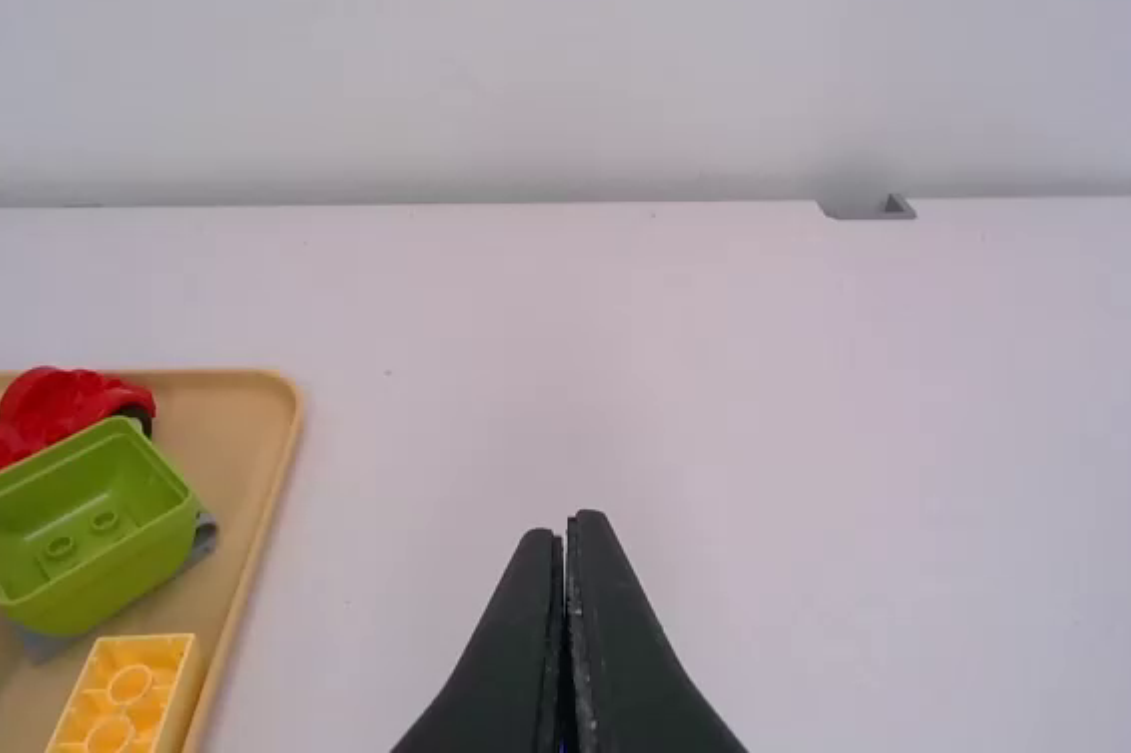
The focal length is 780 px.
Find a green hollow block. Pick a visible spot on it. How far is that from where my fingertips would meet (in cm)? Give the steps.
Where the fingertips would meet: at (556, 564), depth ≈ 9.5 cm
Green hollow block: at (76, 528), depth ≈ 29.2 cm
Forward = object depth − fingertip depth = 29.2 − 9.5 = 19.7 cm
Right of the fingertips ≈ -18.0 cm
Down from the fingertips ≈ 5.9 cm
Distance = √(forward² + right² + down²) = √(19.7² + (-18.0)² + 5.9²) = 27.3 cm
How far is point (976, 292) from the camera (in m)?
0.48
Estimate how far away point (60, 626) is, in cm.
26.6
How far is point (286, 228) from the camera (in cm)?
53.3
